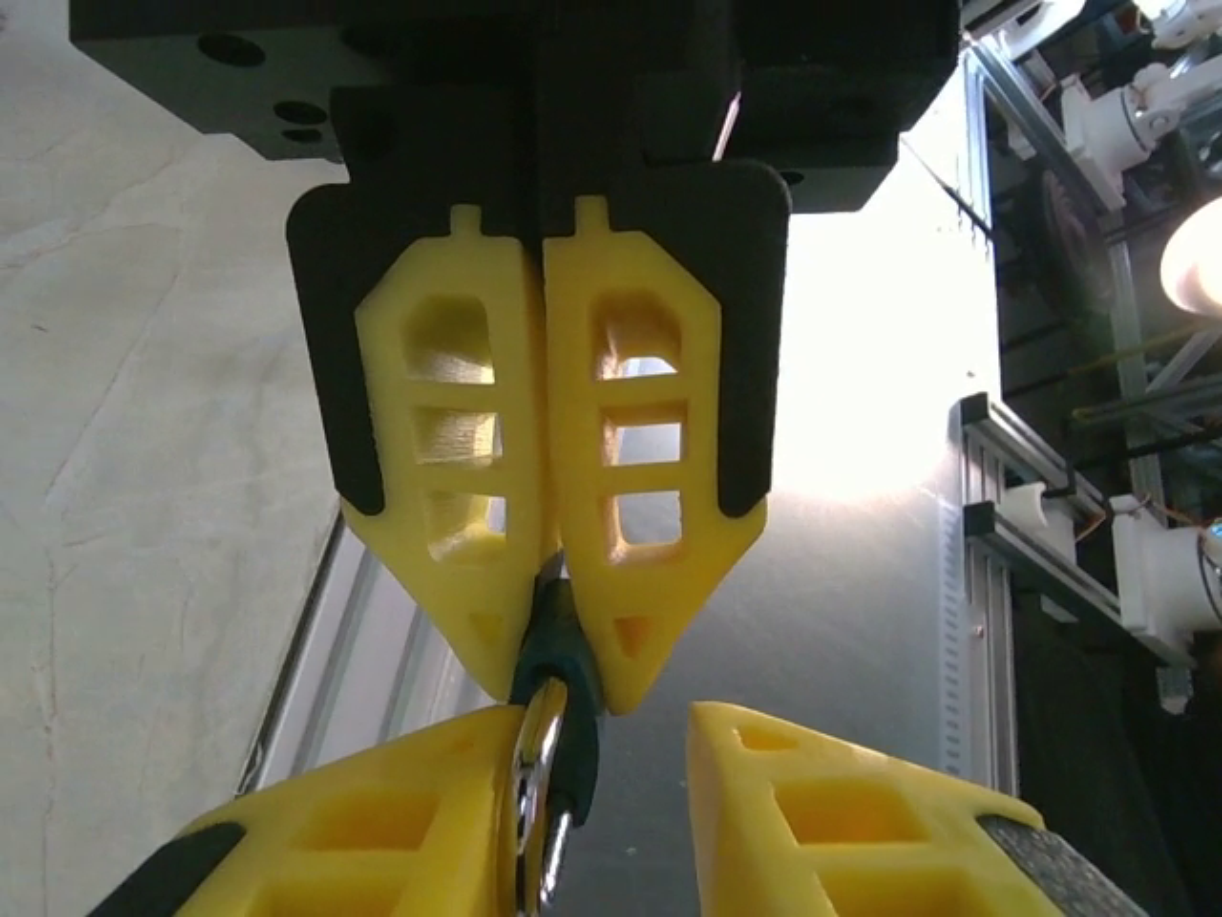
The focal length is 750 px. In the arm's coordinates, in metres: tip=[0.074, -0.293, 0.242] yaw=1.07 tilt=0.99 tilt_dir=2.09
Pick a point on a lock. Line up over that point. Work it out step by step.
Lock: pixel (575, 705)
Going straight down, the gripper lands at: (604, 744)
Offset right in the picture: about -0.006 m
Offset up in the picture: about 0.005 m
Picture right, in the arm's axes = (cos(yaw), sin(yaw)) = (cos(1.07), sin(1.07)) = (0.480, 0.877)
Picture up, in the arm's axes = (-sin(yaw), cos(yaw)) = (-0.877, 0.480)
Move = offset right * picture right + offset up * picture up = -0.006 * (0.480, 0.877) + 0.005 * (-0.877, 0.480) = (-0.007, -0.003) m
Target = tip + move = (0.074, -0.293) + (-0.007, -0.003) = (0.067, -0.296) m
Distance to move = sqrt((-0.007)^2 + (-0.003)^2) = 0.008 m
Lined up already (within 0.02 m)? 0.008 < 0.02, so yes
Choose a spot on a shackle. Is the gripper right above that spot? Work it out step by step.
Shackle: pixel (539, 770)
Going straight down, the gripper lands at: (604, 744)
Offset right in the picture: about -0.016 m
Offset up in the picture: about -0.002 m
Picture right, in the arm's axes = (cos(yaw), sin(yaw)) = (cos(1.07), sin(1.07)) = (0.480, 0.877)
Picture up, in the arm's axes = (-sin(yaw), cos(yaw)) = (-0.877, 0.480)
Move = offset right * picture right + offset up * picture up = -0.016 * (0.480, 0.877) + (-0.002) * (-0.877, 0.480) = (-0.006, -0.015) m
Target = tip + move = (0.074, -0.293) + (-0.006, -0.015) = (0.068, -0.308) m
Distance to move = sqrt((-0.006)^2 + (-0.015)^2) = 0.016 m
Lined up (within 0.02 m)? 0.016 < 0.02, so yes
